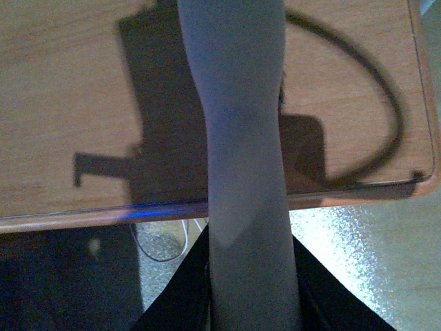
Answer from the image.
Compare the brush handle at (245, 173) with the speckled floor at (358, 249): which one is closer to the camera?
The brush handle is closer to the camera.

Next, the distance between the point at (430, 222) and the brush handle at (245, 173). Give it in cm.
69.9 centimeters

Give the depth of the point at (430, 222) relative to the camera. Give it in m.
It's about 0.594 meters away.

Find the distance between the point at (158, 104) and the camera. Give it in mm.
That's 160 millimeters.

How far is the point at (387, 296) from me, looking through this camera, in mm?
600 millimeters.

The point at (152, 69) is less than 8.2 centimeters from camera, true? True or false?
false

